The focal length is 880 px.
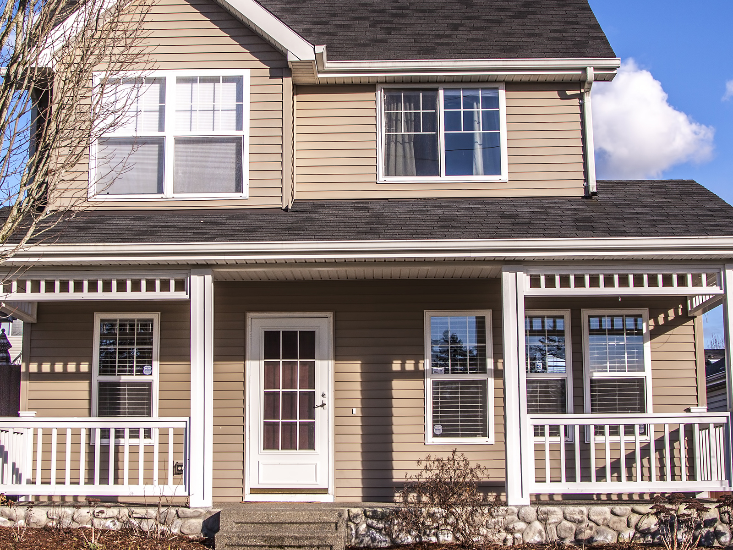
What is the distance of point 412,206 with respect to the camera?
976 cm

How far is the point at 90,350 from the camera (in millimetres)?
9832

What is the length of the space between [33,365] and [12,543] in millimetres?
2643

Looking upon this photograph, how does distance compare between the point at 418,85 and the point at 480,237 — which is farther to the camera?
the point at 418,85

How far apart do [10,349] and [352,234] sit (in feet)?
74.0

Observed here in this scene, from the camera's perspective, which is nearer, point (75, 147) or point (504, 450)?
point (75, 147)

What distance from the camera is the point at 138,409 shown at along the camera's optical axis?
384 inches

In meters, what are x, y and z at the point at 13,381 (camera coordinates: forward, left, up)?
(10.71, 4.34, -1.31)

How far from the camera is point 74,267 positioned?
8.66 metres

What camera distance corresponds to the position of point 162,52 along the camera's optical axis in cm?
992

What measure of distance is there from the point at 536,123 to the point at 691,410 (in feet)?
12.1

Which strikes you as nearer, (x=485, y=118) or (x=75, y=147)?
(x=75, y=147)

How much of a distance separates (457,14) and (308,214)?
12.5 ft

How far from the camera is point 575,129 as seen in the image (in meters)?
10.4

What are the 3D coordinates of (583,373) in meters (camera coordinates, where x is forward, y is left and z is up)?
(9.87, -2.41, -1.10)

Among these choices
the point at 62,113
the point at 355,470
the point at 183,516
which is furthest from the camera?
the point at 355,470

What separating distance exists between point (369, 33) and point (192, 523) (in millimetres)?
6249

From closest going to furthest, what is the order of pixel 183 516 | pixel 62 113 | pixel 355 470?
1. pixel 62 113
2. pixel 183 516
3. pixel 355 470

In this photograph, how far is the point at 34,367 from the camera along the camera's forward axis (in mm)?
9770

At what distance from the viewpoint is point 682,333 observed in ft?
33.1

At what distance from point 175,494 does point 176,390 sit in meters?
1.77

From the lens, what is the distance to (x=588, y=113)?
10.4 metres

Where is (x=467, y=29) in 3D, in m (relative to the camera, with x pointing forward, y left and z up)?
(11.04, -1.26, 3.06)
